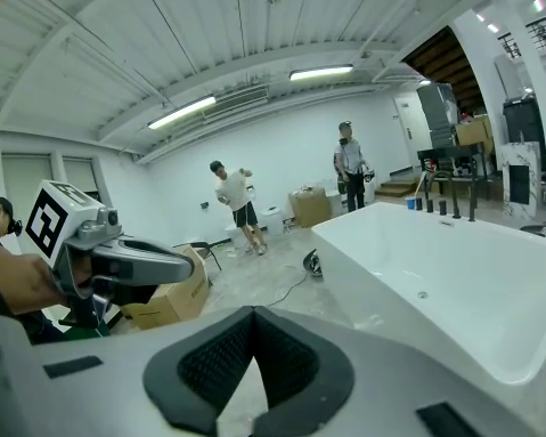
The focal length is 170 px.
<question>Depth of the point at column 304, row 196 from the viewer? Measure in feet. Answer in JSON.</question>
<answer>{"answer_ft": 10.6}</answer>
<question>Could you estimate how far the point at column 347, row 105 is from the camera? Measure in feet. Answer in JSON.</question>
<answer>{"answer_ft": 12.2}</answer>
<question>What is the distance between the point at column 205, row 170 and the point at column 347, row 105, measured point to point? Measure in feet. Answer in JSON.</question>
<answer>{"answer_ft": 12.4}</answer>
